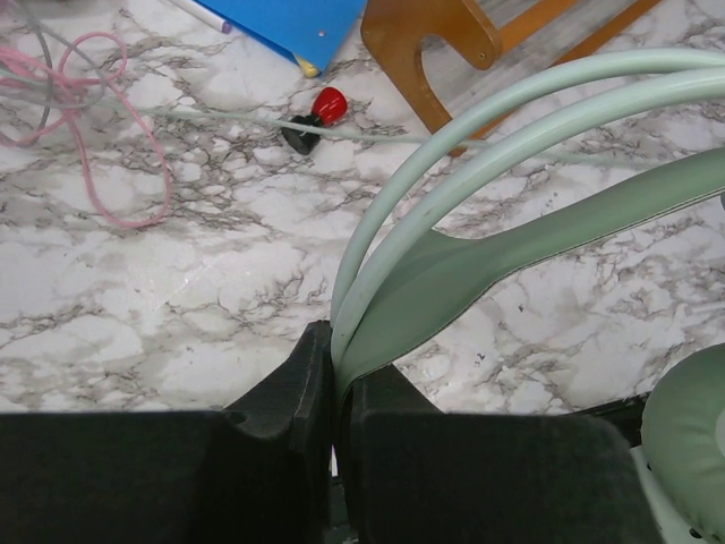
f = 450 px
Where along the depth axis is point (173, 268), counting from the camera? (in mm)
Around 476 mm.
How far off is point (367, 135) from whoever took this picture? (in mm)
Somewhere near 530 mm.
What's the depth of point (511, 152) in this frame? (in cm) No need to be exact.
Around 9 cm.
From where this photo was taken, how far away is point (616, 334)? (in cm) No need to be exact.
It's roughly 57 cm from the lens.
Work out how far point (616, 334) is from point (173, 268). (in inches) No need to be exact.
~22 in
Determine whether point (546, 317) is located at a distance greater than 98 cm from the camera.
No.
